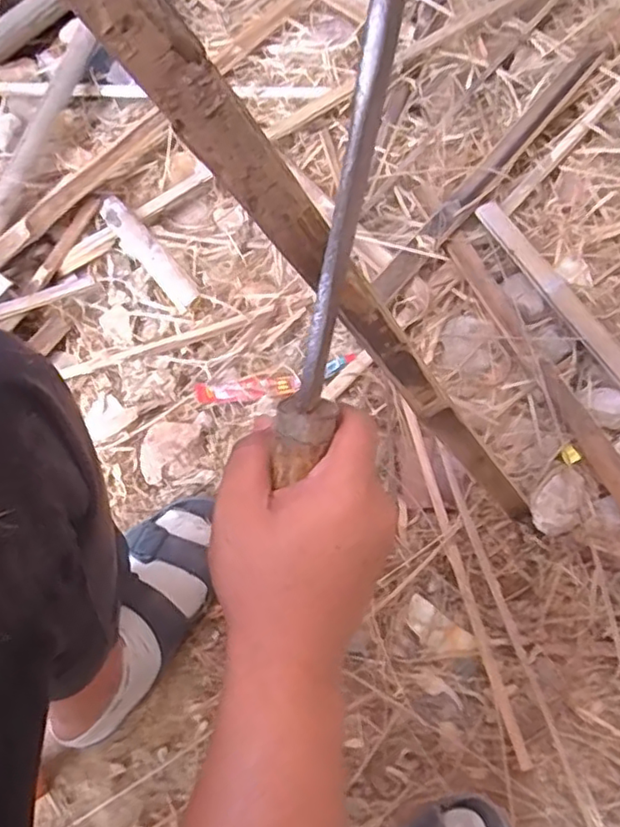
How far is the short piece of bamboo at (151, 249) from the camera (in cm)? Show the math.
Endpoints: (102, 204), (194, 302)
True size: about 16.0 cm
Size in pixels = sqrt((194 - 102)^2 + (302 - 204)^2) = 134 px
Focal length: about 640 px
Distance from the camera = focal length * true size / size in pixels = 640 * 16.0 / 134 = 76.4 cm
